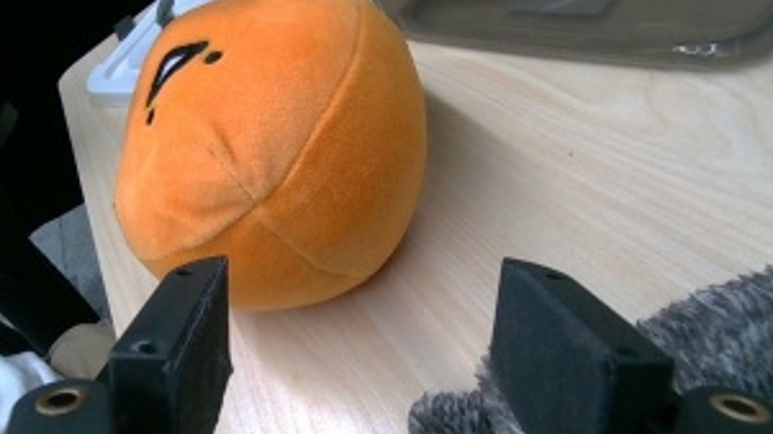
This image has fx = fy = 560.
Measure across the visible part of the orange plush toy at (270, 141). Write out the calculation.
True span ≈ 9.8 cm
Endpoints: (130, 116), (423, 170)
Apparent span = √((423 - 130)² + (170 - 116)²) = 298 px
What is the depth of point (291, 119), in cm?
15.8
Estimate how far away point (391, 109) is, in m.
0.173
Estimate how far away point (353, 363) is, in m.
0.203
